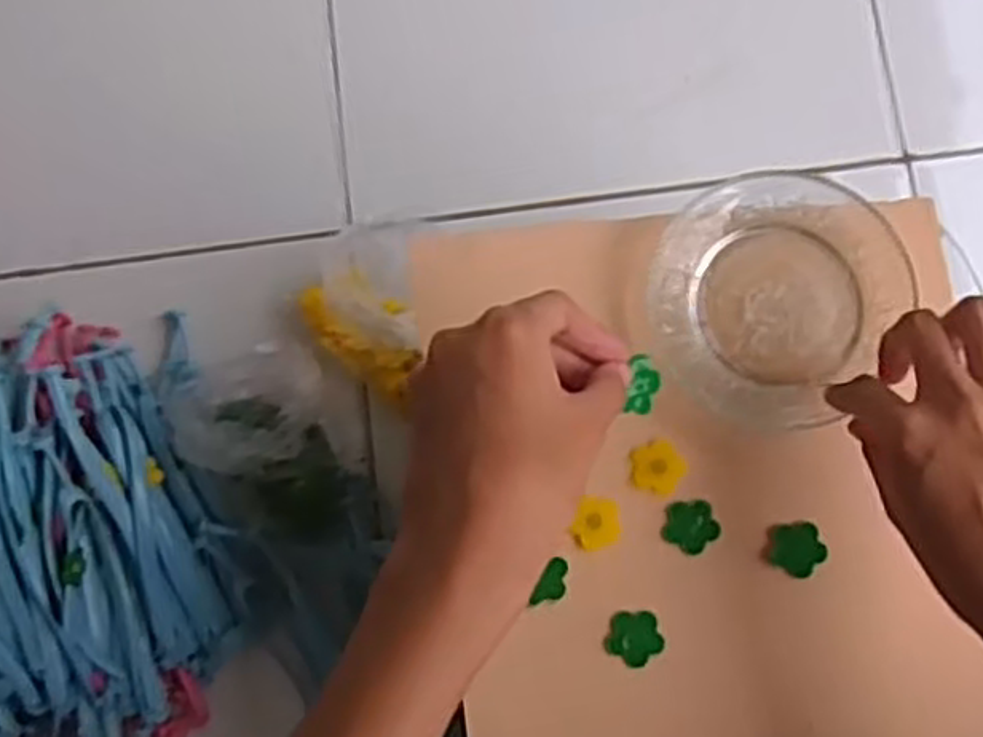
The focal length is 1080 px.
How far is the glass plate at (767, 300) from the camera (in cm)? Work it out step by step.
Endpoints: (648, 298), (919, 298)
Physical span: about 12.0 cm
Span in pixels = 919 - 648 = 271 px
Distance from the camera = focal length * physical span / span in pixels = 1080 * 12.0 / 271 = 47.8 cm
